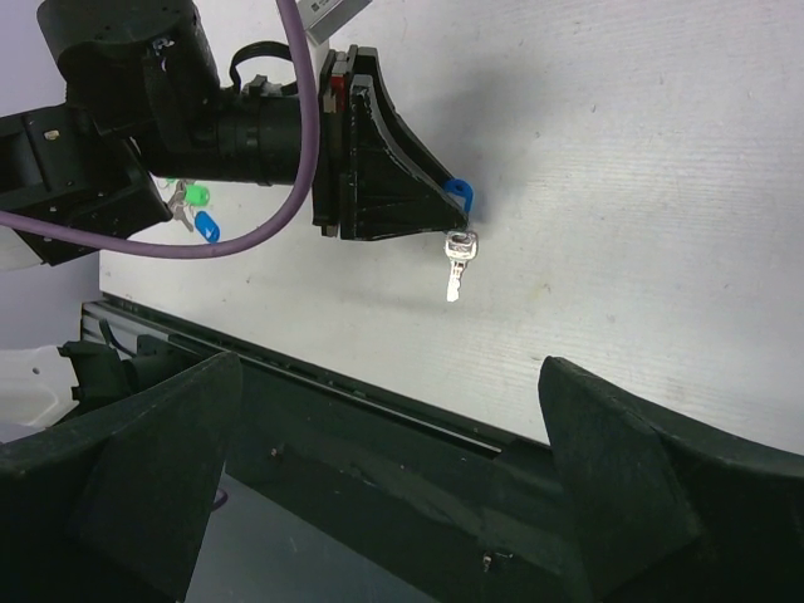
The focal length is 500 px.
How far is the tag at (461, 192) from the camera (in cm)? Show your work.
Physical size ≈ 2.5 cm
Opposite edges: (449, 178), (472, 204)
Size in pixels = sqrt((472 - 449)^2 + (204 - 178)^2) = 35 px
Distance = focal length * physical size / size in pixels = 500 * 2.5 / 35 = 35.7 cm
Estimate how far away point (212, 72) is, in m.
0.254
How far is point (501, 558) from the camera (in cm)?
36.0
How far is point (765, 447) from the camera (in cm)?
7.7
